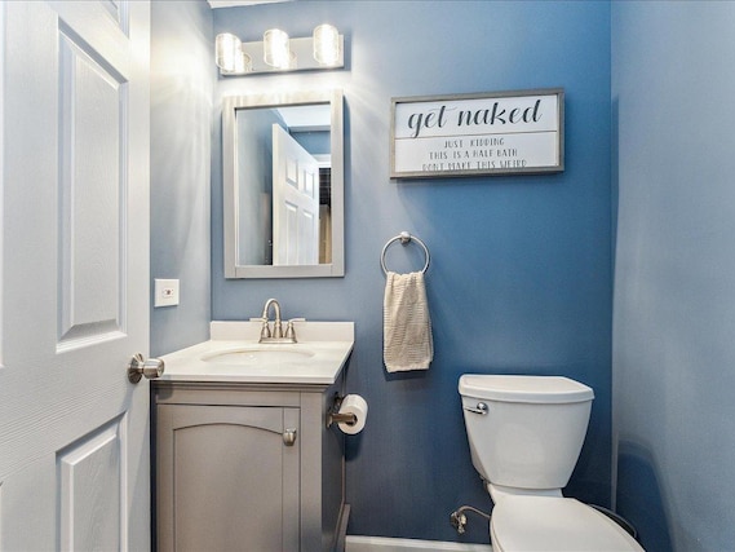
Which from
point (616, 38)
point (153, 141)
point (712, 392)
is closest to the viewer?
point (712, 392)

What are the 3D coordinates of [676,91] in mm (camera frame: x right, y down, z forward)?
(852, -511, 1122)

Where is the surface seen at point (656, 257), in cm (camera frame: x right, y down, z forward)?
(86, -5, 121)

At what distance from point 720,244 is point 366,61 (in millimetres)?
1280

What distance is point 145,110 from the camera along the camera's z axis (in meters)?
0.89

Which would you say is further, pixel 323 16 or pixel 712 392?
pixel 323 16

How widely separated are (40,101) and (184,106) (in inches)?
32.1

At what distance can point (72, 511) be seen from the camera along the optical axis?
664 millimetres

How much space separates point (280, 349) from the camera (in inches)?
56.5

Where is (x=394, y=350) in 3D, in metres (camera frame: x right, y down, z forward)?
(0.10, 0.27, 1.44)

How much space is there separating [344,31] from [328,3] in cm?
13

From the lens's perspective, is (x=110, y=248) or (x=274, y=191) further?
(x=274, y=191)

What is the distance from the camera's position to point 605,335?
1.48 m

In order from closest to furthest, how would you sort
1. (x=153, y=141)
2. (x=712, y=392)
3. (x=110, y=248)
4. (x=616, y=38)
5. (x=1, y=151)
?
(x=1, y=151) < (x=110, y=248) < (x=712, y=392) < (x=153, y=141) < (x=616, y=38)

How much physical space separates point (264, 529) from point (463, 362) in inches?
34.5

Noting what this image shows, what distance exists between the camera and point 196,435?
102cm

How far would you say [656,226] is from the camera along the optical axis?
121 cm

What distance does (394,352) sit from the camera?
144 cm

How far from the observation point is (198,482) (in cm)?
102

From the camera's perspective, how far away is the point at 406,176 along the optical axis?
4.97 feet

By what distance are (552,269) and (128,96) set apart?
4.68 feet

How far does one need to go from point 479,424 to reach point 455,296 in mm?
465

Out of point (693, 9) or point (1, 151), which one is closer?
point (1, 151)
